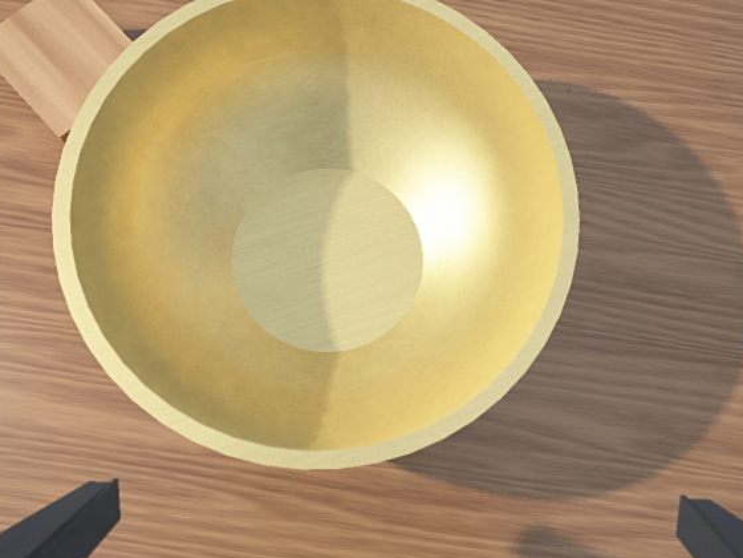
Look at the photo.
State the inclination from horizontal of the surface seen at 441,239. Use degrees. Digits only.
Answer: 33
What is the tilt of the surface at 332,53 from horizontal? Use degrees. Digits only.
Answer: 61
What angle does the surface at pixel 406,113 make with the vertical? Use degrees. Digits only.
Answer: 42
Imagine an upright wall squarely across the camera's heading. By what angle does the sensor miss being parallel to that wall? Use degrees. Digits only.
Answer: 75
